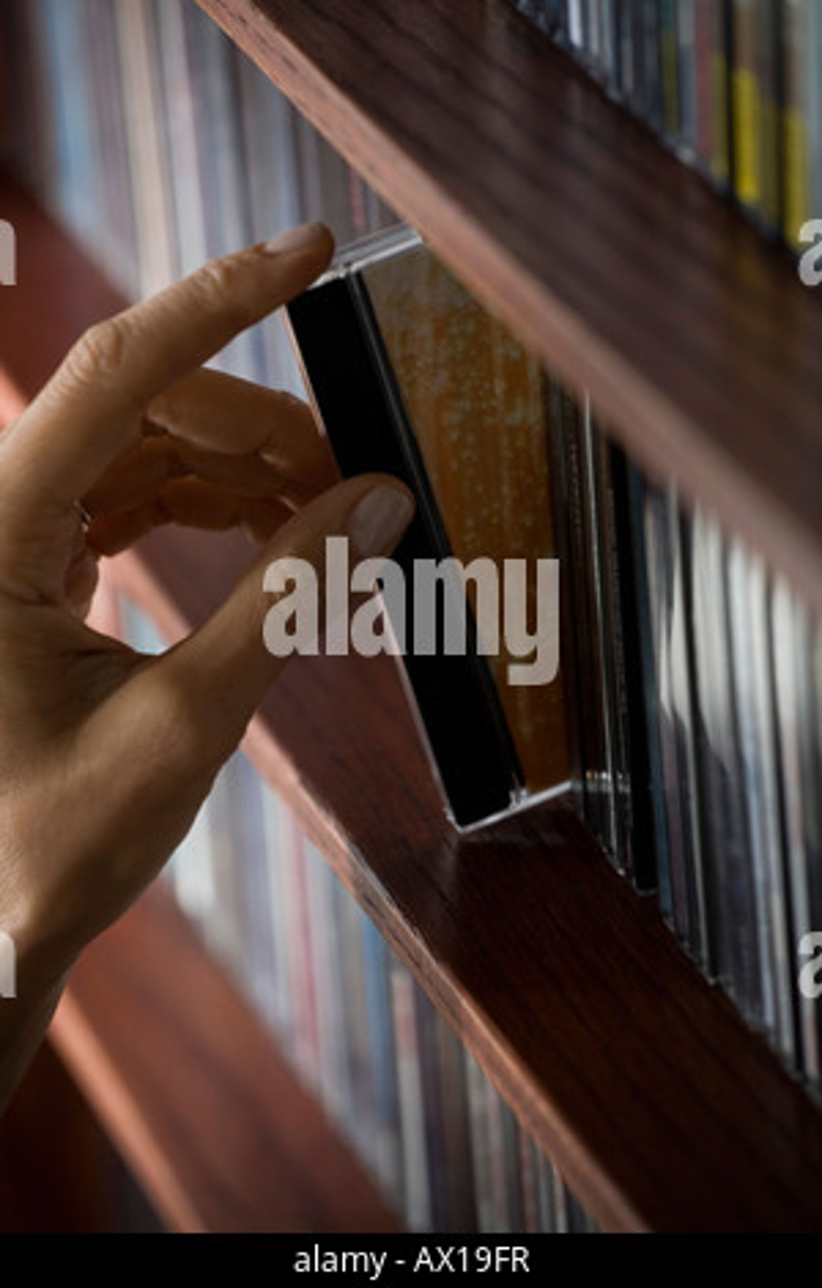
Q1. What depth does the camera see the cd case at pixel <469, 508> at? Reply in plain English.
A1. 61 centimeters, roughly.

